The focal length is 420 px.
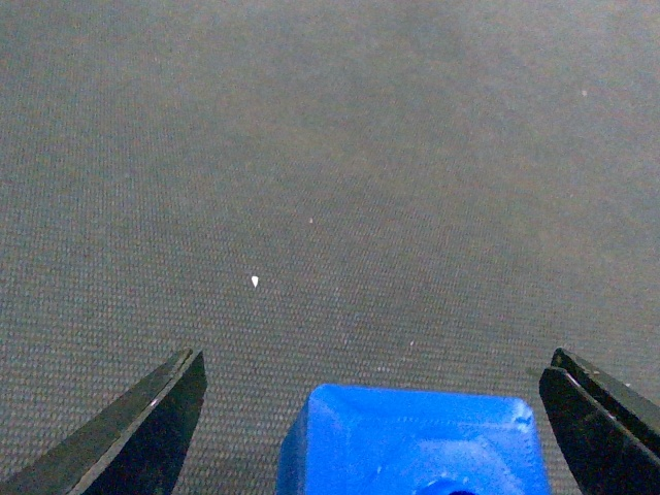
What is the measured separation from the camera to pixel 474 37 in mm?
363

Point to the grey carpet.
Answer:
[331, 155]

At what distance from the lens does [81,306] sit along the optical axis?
6.12 inches

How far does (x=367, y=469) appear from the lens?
0.07 metres

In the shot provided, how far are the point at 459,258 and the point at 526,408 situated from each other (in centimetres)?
12.3

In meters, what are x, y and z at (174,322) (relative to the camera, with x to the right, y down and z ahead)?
(-0.062, 0.025, 0.159)

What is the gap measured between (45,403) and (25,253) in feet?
0.21

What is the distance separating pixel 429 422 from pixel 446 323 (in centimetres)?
10.4

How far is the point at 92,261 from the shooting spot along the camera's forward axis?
0.546 ft

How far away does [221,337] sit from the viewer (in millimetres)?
159

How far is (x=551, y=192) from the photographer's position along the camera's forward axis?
25.3 cm

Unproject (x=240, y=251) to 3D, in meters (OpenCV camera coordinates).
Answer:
(-0.042, -0.002, 0.183)

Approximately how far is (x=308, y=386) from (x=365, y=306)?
0.04 metres

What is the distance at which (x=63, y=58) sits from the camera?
23.1 cm

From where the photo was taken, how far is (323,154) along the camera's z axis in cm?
22.9

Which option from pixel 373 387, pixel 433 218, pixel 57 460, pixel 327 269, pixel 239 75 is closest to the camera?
pixel 57 460

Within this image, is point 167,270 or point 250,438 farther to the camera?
point 167,270

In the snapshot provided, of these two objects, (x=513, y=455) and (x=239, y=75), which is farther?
(x=239, y=75)
